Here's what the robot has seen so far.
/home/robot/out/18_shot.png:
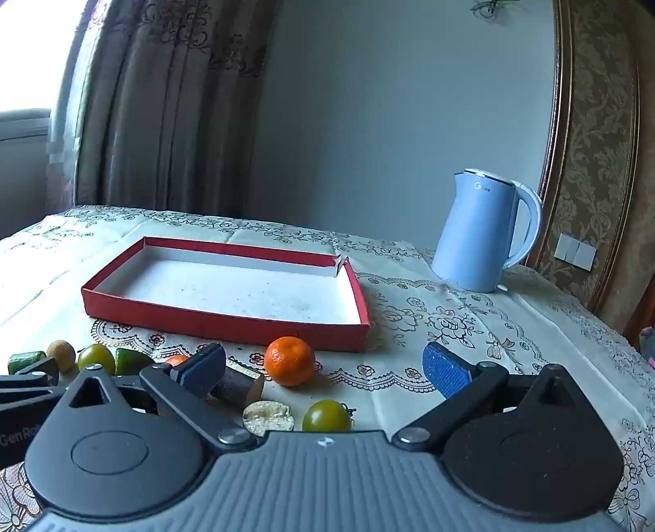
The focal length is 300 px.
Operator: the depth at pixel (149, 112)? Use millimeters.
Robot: 745
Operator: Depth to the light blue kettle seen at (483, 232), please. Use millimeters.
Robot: 525
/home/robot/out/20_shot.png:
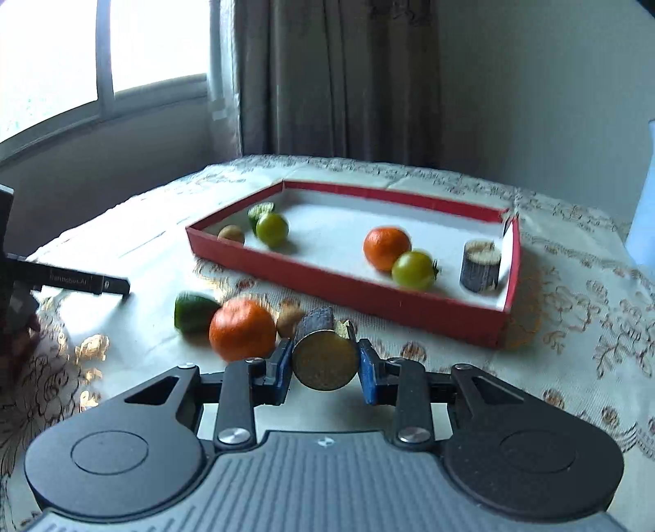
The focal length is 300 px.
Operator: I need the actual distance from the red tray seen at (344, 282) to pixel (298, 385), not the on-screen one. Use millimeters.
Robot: 79
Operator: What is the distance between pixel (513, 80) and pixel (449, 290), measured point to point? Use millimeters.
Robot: 1057
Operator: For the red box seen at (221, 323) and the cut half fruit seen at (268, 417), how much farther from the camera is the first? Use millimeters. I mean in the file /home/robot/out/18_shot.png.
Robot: 95
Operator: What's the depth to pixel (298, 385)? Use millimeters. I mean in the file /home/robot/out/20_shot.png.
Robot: 177
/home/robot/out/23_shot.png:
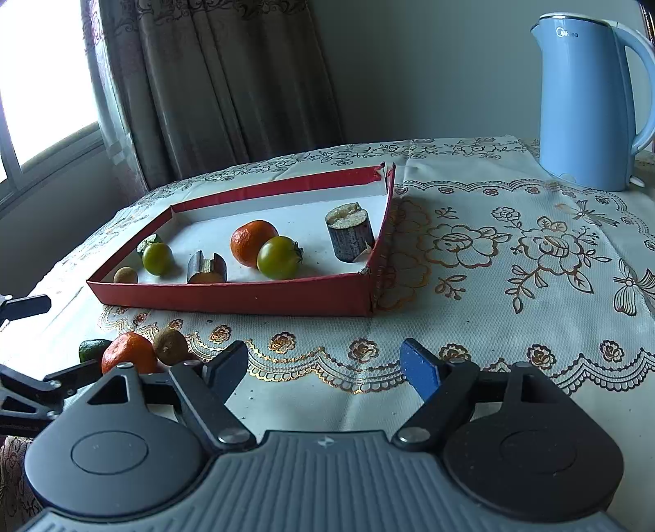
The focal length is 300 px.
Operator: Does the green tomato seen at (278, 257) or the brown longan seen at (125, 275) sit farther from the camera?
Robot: brown longan
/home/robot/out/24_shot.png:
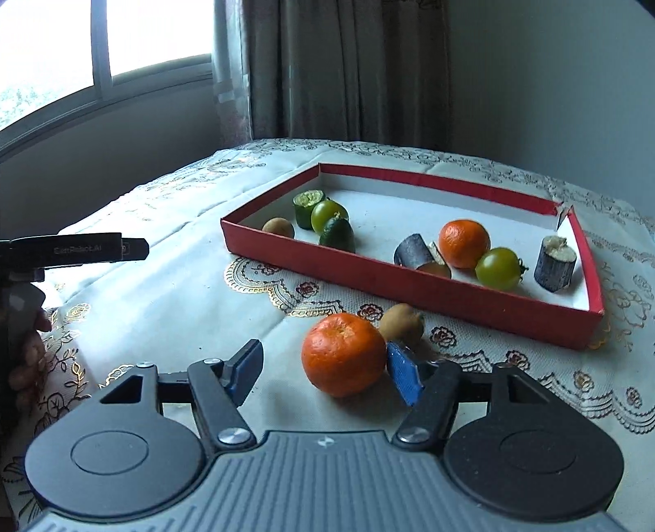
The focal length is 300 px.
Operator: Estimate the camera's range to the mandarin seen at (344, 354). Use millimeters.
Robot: 139
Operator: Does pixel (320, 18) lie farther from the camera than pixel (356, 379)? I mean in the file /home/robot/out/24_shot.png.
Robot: yes
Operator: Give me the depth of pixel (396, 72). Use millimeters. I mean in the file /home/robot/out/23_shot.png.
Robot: 931
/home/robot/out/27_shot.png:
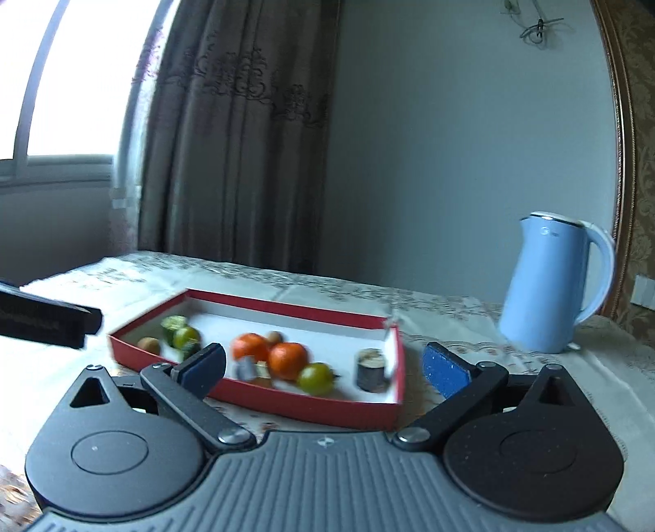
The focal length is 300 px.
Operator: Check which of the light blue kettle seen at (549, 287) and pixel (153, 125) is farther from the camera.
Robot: pixel (153, 125)
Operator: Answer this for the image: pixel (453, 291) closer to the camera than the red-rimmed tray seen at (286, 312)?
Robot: no
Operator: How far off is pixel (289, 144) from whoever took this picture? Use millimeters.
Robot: 1221
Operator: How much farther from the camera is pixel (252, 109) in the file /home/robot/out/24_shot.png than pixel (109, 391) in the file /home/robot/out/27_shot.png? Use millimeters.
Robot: 662
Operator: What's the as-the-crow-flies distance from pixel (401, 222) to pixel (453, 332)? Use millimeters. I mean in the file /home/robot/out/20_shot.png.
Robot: 190
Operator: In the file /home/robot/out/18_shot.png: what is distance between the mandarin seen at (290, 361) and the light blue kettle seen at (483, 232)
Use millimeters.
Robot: 459
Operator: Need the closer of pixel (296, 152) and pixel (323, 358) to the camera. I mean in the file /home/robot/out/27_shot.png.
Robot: pixel (323, 358)
